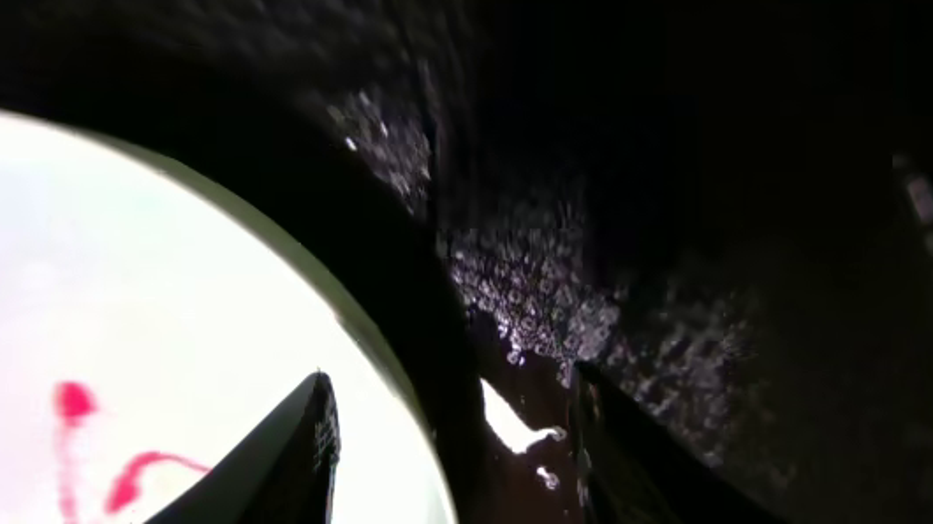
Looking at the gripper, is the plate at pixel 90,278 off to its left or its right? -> Pretty sure it's left.
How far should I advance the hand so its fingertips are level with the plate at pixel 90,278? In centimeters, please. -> I'd say 3.9 cm.
